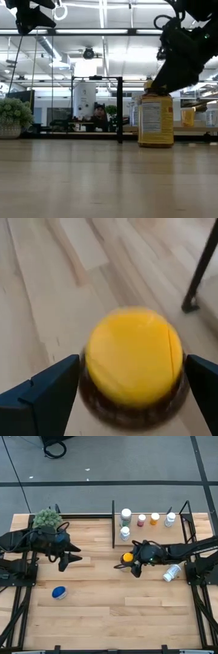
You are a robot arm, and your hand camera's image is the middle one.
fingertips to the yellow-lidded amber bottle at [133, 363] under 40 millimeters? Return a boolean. true
